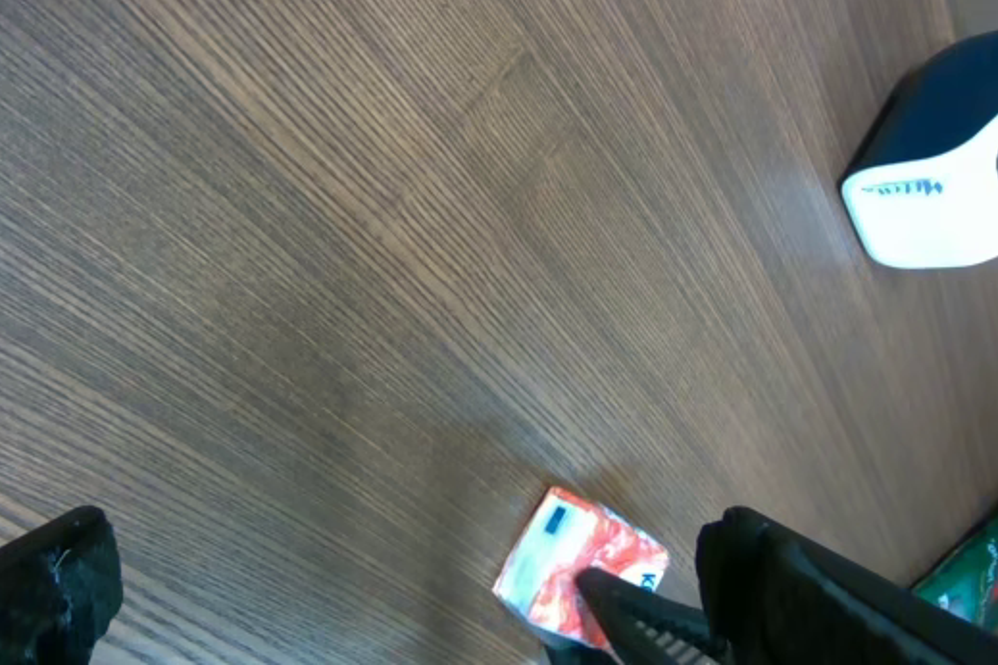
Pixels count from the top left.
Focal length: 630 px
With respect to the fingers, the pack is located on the right.
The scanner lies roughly 362mm from the fingertips.
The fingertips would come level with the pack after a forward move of 130mm.
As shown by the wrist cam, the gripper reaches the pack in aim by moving down.
